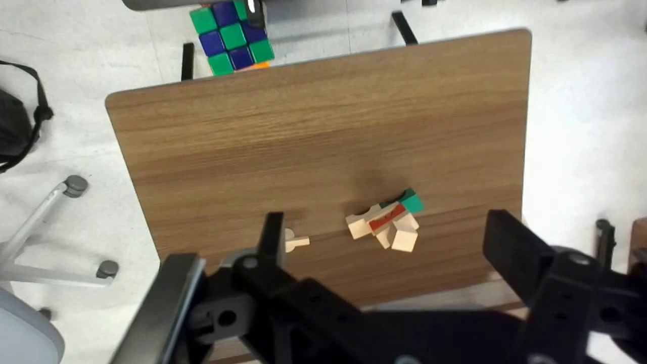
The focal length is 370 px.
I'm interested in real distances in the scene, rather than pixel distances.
1. What's the spatial distance between point column 367, row 187 and point column 147, row 322?
53.8 cm
2. Camera-to-point column 493, row 286 range?
71.4 cm
3. Find out if point column 147, row 322 is farther than 13 cm from the camera
Reply YES or NO.
NO
